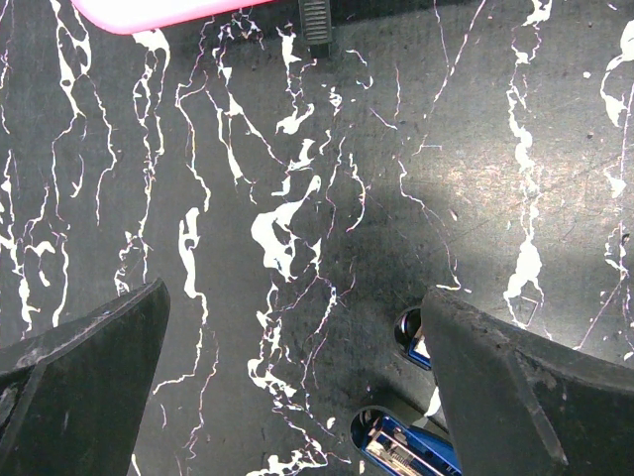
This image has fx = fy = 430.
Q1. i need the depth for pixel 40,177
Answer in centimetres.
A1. 26.9 cm.

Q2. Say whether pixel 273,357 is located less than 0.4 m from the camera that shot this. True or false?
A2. True.

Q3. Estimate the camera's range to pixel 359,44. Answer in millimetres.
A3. 217 mm.

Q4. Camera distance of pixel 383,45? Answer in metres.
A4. 0.214 m.

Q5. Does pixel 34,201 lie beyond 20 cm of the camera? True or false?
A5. True.

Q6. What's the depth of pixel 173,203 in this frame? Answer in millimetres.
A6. 247 mm.

